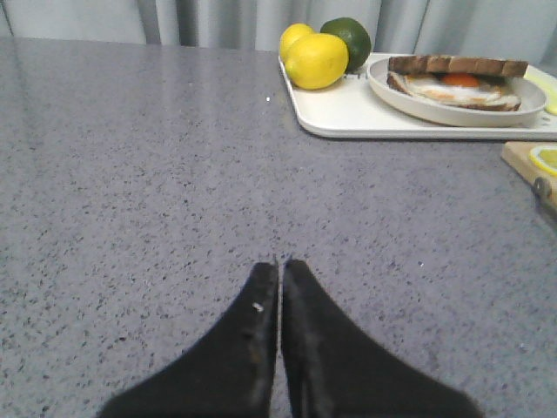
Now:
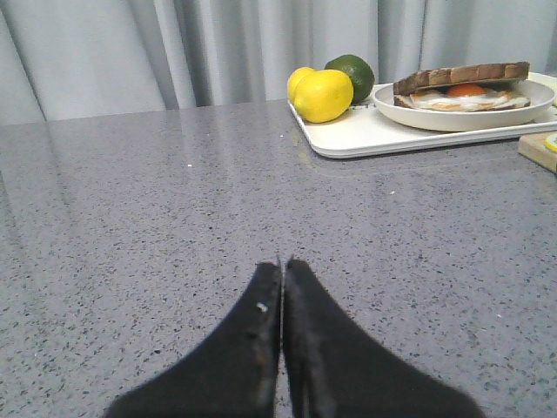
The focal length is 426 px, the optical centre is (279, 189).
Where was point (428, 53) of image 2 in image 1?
[428, 25]
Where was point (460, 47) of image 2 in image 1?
[461, 24]
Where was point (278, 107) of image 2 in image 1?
[267, 61]
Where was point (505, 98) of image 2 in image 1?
[497, 95]
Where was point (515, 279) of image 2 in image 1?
[480, 301]
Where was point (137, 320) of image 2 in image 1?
[104, 300]
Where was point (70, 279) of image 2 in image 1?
[33, 242]
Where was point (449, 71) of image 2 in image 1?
[448, 60]
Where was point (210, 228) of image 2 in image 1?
[185, 201]
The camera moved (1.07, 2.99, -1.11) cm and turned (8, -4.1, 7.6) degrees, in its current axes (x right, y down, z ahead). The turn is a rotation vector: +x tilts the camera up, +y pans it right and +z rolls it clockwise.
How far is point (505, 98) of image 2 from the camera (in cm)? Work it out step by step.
In image 1: (497, 95)
Lens distortion: small
With the camera's turn undone = (497, 95) rotated by (-8, 4.1, -7.6) degrees = (520, 123)
Parallax in y = 123 − 98 = 25 px
Pixels from centre = 123 − 189 = -66 px
Depth = (focal length × move down − pixels from centre × move ahead) / parallax = (426 × 2.99 − (-66) × (-1.11)) / 25 = (1273.74 − 73.26) / 25 = 1200.48 / 25 = 48.0 cm
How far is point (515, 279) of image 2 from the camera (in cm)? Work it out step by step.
In image 1: (480, 301)
Lens distortion: small
With the camera's turn undone = (480, 301) rotated by (-8, 4.1, -7.6) degrees = (547, 340)
Parallax in y = 340 − 279 = 61 px
Pixels from centre = 340 − 189 = 151 px
Depth = (focal length × move down − pixels from centre × move ahead) / parallax = (426 × 2.99 − 151 × (-1.11)) / 61 = (1273.74 − (-167.61)) / 61 = 1441.35 / 61 = 23.6 cm
